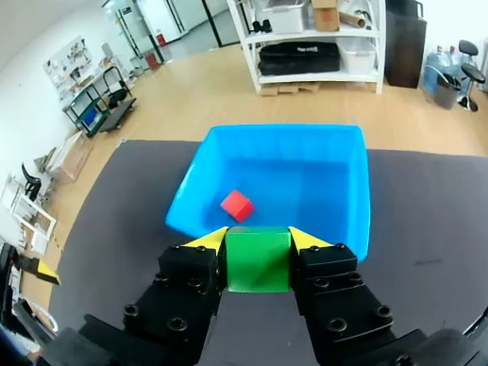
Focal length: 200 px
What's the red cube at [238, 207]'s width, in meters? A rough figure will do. 0.04 meters
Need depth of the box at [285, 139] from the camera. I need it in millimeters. 285 millimeters
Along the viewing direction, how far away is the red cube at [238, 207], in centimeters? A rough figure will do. 25 centimeters
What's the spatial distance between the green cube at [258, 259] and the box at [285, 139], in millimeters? 213 millimeters
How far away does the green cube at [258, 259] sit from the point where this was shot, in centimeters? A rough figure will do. 9 centimeters
